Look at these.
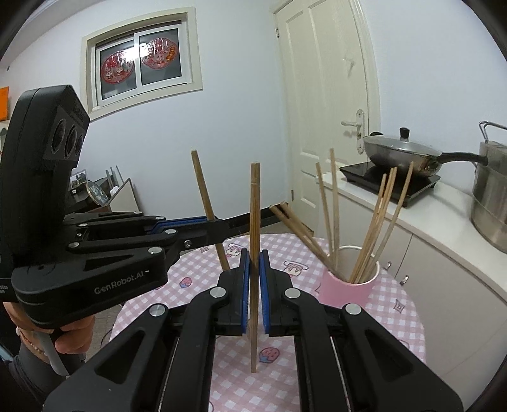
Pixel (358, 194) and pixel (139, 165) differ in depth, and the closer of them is pixel (358, 194).
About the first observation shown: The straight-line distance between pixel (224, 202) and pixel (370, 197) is 1.39 m.
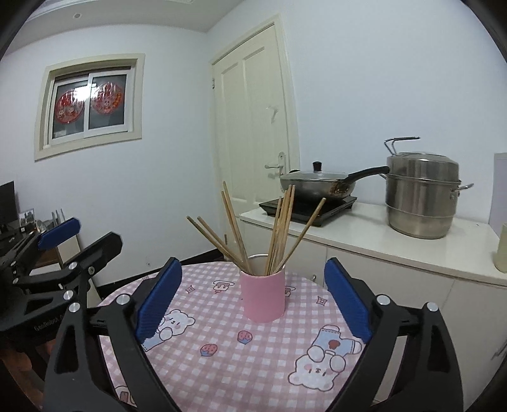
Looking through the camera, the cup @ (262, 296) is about 0.30 m away.
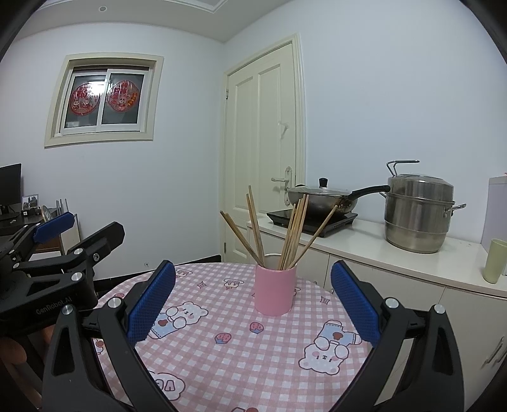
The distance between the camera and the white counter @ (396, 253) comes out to 0.46 m.
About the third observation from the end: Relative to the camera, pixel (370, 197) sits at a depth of 0.49 m.
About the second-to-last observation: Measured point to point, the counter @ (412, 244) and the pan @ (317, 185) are 0.37 m apart.
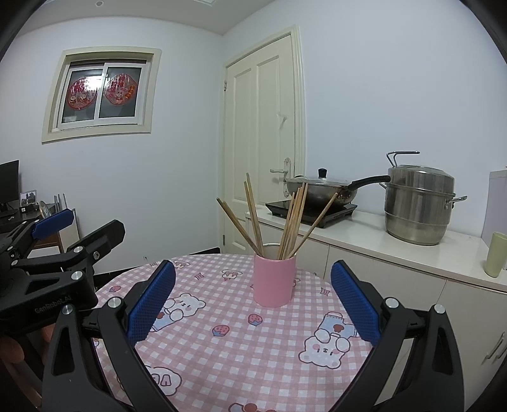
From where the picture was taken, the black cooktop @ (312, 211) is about 0.70 m away.
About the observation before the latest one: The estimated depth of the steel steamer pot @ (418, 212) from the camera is 0.43 m.
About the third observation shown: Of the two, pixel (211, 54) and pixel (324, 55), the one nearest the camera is pixel (324, 55).
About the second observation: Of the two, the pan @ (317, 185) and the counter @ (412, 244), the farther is the pan.
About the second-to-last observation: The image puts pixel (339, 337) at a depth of 0.27 m.
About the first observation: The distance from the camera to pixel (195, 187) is 1.60 m.
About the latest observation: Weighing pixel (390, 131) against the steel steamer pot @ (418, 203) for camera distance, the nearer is the steel steamer pot @ (418, 203).
